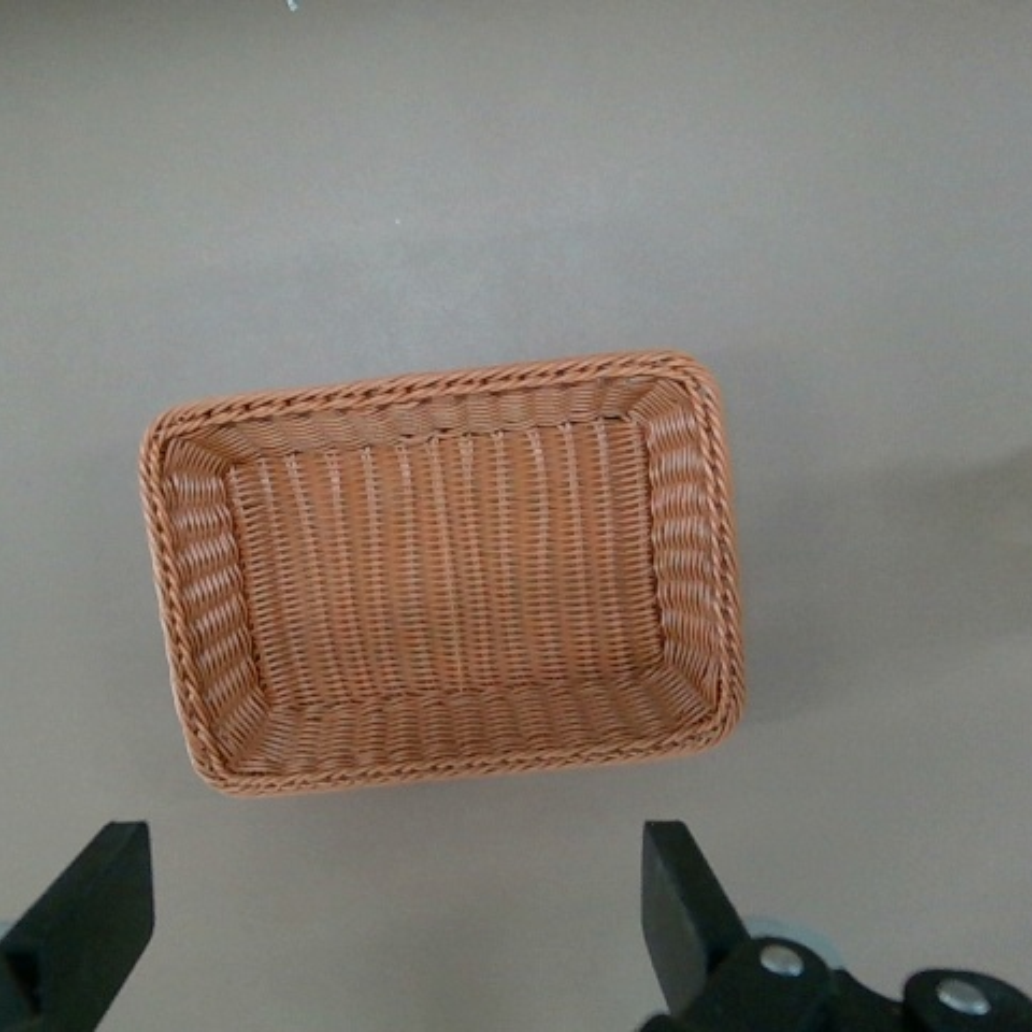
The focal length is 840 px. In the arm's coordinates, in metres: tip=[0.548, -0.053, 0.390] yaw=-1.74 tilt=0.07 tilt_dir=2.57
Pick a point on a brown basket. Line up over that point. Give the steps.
Brown basket: pixel (441, 575)
Spot straight below the gripper: (452, 530)
Offset right in the picture ≈ -0.008 m
Offset up in the picture ≈ -0.030 m
Picture right, in the arm's axes = (cos(yaw), sin(yaw)) = (cos(-1.74), sin(-1.74)) = (-0.168, -0.986)
Picture up, in the arm's axes = (-sin(yaw), cos(yaw)) = (0.986, -0.168)
Move = offset right × picture right + offset up × picture up = -0.008 × (-0.168, -0.986) + (-0.030) × (0.986, -0.168) = (-0.028, 0.013) m
Goal = tip + move = (0.548, -0.053) + (-0.028, 0.013) = (0.520, -0.040) m
Length of the move = √((-0.028)² + 0.013²) = 0.031 m
Lined up already (within 0.02 m)? 0.031 ≥ 0.02, so no
